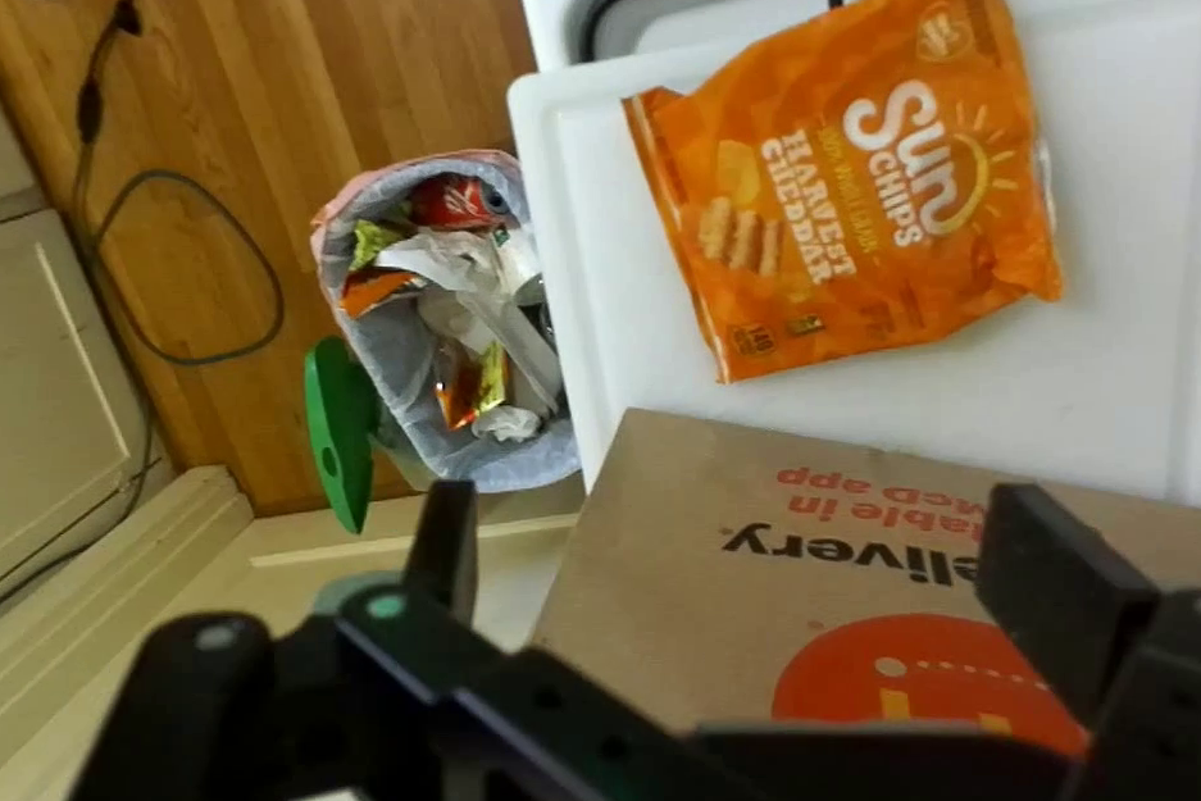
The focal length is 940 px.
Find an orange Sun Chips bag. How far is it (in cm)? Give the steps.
Pixel: (845, 164)
Endpoints: (804, 25), (912, 344)
Apparent span = √((912 - 804)² + (344 - 25)²) = 337 px
Real span ≈ 13.6 cm
Depth = focal length × real span / apparent span = 940 × 13.6 / 337 = 37.9 cm
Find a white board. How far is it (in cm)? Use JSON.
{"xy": [1073, 392], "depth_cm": 40.7}
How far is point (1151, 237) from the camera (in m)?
0.375
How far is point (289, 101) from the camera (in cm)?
147.0
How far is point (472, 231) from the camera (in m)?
1.020
